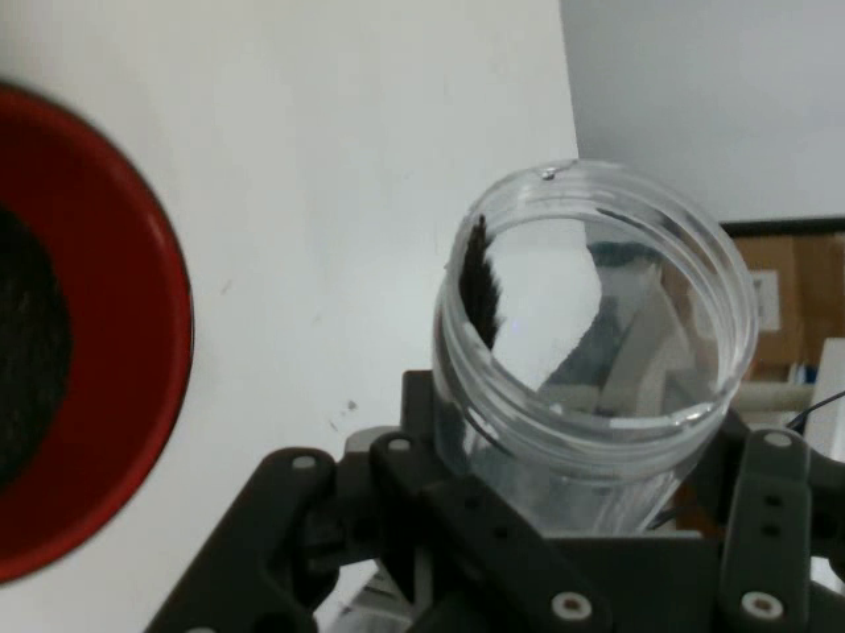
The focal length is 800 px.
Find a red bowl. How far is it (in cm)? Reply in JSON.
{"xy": [151, 277], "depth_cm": 30.5}
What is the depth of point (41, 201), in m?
0.29
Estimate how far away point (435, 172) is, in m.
0.56
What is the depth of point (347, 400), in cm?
48.0
